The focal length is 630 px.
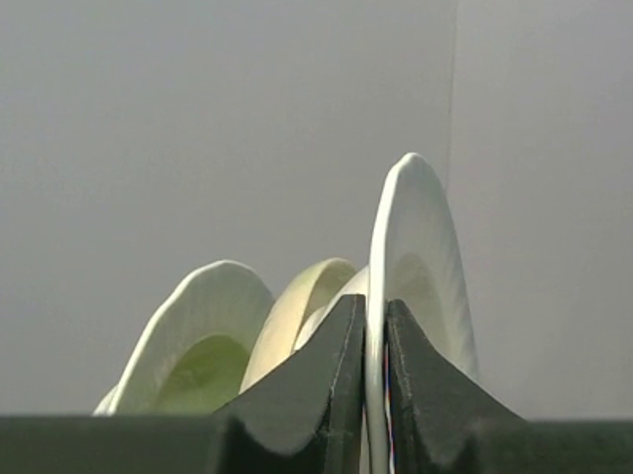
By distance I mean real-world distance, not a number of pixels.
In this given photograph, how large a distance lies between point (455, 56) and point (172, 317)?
467 mm

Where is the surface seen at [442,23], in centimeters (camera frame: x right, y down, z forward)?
(11.8, -19.8, 56.8)

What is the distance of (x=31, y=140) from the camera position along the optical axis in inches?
13.99

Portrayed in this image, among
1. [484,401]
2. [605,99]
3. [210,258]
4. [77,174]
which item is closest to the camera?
[484,401]

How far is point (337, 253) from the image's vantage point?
558 millimetres

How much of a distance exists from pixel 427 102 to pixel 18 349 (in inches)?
15.60

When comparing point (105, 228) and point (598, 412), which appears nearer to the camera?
point (105, 228)

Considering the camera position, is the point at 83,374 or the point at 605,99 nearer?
the point at 83,374

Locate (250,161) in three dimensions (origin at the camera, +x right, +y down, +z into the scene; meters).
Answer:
(-0.047, -0.055, 0.463)

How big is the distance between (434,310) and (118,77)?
0.851 feet

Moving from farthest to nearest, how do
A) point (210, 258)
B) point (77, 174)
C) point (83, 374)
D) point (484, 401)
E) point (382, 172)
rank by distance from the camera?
point (382, 172) > point (210, 258) > point (83, 374) > point (77, 174) > point (484, 401)

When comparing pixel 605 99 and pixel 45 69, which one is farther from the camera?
pixel 605 99

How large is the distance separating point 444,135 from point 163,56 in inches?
12.43

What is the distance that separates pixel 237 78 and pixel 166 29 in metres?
0.061

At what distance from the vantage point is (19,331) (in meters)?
0.375

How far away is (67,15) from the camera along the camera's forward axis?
35.4 centimetres

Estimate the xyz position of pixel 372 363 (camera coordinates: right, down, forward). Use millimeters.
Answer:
(11, 24, 120)

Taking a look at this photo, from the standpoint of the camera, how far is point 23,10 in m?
0.339

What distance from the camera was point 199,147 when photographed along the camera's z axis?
1.409 ft

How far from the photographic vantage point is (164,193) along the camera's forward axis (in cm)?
42.0

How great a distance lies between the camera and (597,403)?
0.601 metres

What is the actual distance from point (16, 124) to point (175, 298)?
0.631 feet

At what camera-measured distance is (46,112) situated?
0.358 m
